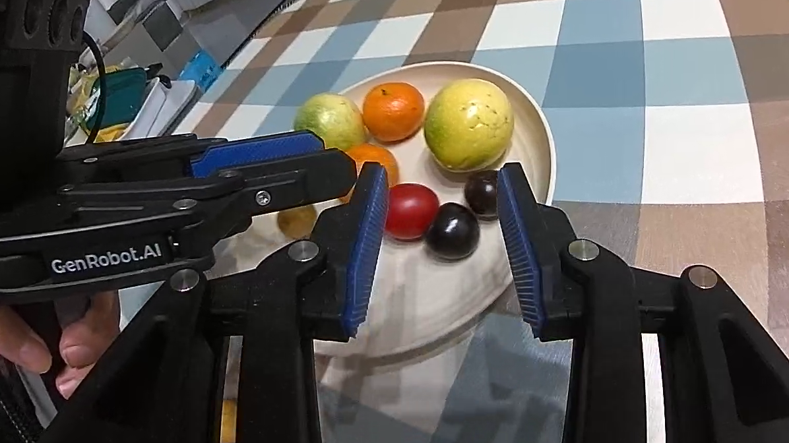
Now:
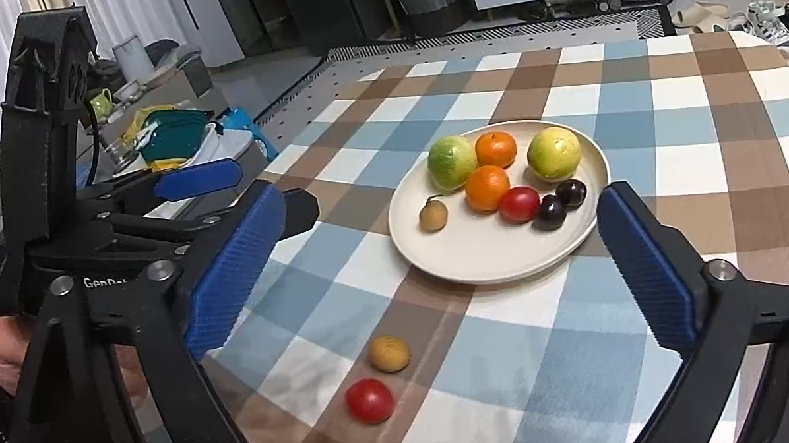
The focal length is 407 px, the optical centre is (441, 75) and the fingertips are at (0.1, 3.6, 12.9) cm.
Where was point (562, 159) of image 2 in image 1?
[473, 140]
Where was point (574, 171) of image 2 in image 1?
[505, 150]
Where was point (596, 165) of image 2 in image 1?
[536, 135]
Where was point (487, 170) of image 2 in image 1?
[361, 151]
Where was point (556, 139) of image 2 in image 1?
[464, 104]
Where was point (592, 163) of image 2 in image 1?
[530, 132]
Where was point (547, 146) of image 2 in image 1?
[447, 117]
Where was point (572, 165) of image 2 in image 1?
[496, 147]
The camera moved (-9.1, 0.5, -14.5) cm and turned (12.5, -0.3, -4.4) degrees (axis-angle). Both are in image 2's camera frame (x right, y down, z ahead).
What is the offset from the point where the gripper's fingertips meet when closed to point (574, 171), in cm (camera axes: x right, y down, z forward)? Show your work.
Match in image 1: (505, 150)
Lens distortion: small
Corrected for the turn = (505, 150) rotated by (-12.5, 0.3, 4.4) degrees = (502, 253)
Parallax in y = 253 - 171 = 82 px
Pixels from centre = 253 - 75 = 178 px
Depth = (focal length · move down - pixels from centre · move ahead) / parallax = (407 · 0.5 - 178 · (-14.5)) / 82 = (203.5 - (-2581)) / 82 = 2784.5 / 82 = 34.0 cm
Right of the camera ≈ 11.8 cm
Down from the camera ≈ 8.4 cm
From the fingertips = (right, down, depth) - fingertips = (11.8, 8.4, 34.0) - (0.1, 3.6, 12.9) = (11.7, 4.8, 21.1) cm
Between the fingers? no
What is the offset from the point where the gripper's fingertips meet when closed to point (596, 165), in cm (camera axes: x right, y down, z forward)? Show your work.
Match in image 1: (536, 135)
Lens distortion: small
Corrected for the turn = (536, 135) rotated by (-12.5, 0.3, 4.4) degrees = (535, 238)
Parallax in y = 238 - 165 = 73 px
Pixels from centre = 238 - 75 = 163 px
Depth = (focal length · move down - pixels from centre · move ahead) / parallax = (407 · 0.5 - 163 · (-14.5)) / 73 = (203.5 - (-2363.5)) / 73 = 2567 / 73 = 35.2 cm
Right of the camera ≈ 14.4 cm
Down from the camera ≈ 8.4 cm
From the fingertips = (right, down, depth) - fingertips = (14.4, 8.4, 35.2) - (0.1, 3.6, 12.9) = (14.3, 4.8, 22.3) cm
Between the fingers? no
